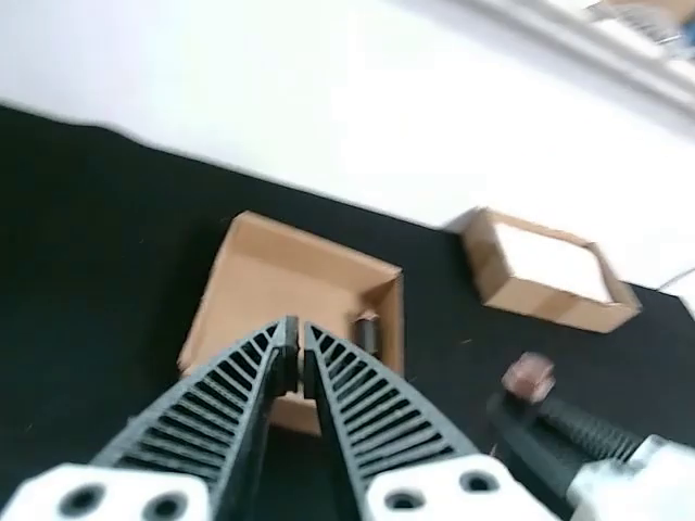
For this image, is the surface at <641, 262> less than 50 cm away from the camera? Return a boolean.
false
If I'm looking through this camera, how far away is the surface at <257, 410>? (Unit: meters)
0.098
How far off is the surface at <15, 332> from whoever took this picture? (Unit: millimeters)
309
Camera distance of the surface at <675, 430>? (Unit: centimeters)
48.2
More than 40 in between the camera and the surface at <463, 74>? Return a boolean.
false
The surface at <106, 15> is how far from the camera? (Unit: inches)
15.6
